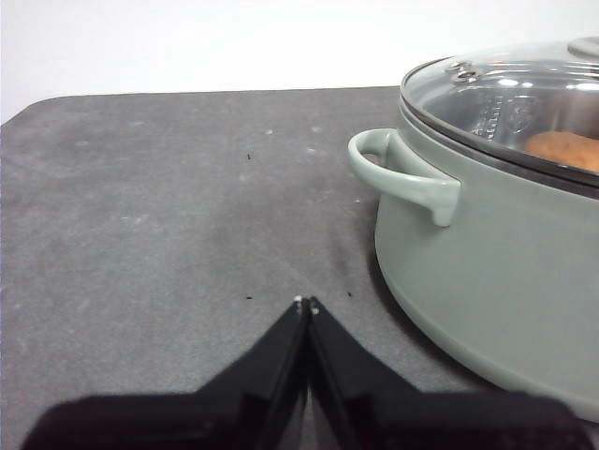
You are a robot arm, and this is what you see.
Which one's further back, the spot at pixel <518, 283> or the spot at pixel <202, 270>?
the spot at pixel <202, 270>
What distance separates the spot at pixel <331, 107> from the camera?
~65.8 centimeters
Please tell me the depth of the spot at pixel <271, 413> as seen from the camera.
~7.5 centimeters
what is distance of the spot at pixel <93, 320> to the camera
~28.7 centimeters
